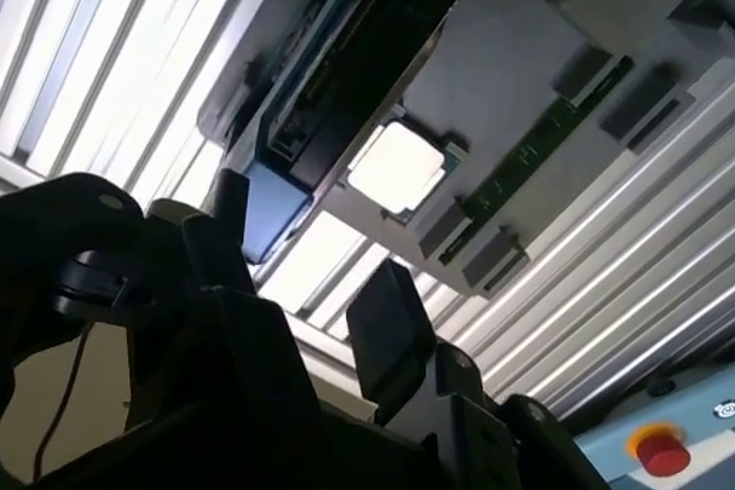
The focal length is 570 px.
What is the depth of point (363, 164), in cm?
29.8
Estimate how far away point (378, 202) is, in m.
0.319
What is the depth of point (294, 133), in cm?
15.5
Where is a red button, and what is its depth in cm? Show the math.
Pixel: (664, 456)
Edges: (644, 467), (679, 443)
Size in pixels = √((679 − 644)² + (467 − 443)²) = 42 px
Real size ≈ 2.8 cm
Depth = focal length × real size ÷ size in pixels = 570 × 2.8 ÷ 42 = 38.0 cm
